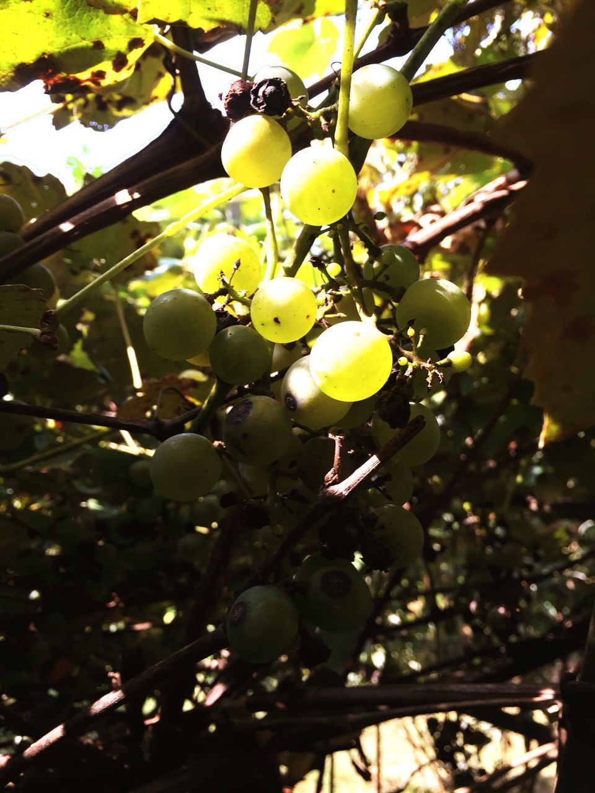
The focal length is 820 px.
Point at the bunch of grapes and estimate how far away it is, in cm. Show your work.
Position in the image: (308, 374)
Endpoints: (299, 79), (299, 645)
Apparent size = 645 - 79 = 566 px
Real size ~ 12.3 cm
Depth = focal length * real size / apparent size = 820 * 12.3 / 566 = 17.8 cm
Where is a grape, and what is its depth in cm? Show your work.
Position in the image: (351, 361)
Endpoints: (312, 375), (390, 347)
Apparent size = sqrt((390 - 312)**2 + (375 - 347)**2) = 83 px
Real size ~ 1.6 cm
Depth = focal length * real size / apparent size = 820 * 1.6 / 83 = 15.8 cm
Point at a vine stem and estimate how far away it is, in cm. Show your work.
Position in the image: (149, 248)
Endpoints: (19, 328), (243, 186)
Apparent size = sqrt((243 - 19)**2 + (328 - 186)**2) = 265 px
Real size ~ 6.5 cm
Depth = focal length * real size / apparent size = 820 * 6.5 / 265 = 20.1 cm
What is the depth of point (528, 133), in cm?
11.4
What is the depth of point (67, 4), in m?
0.208
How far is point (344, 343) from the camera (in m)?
0.160
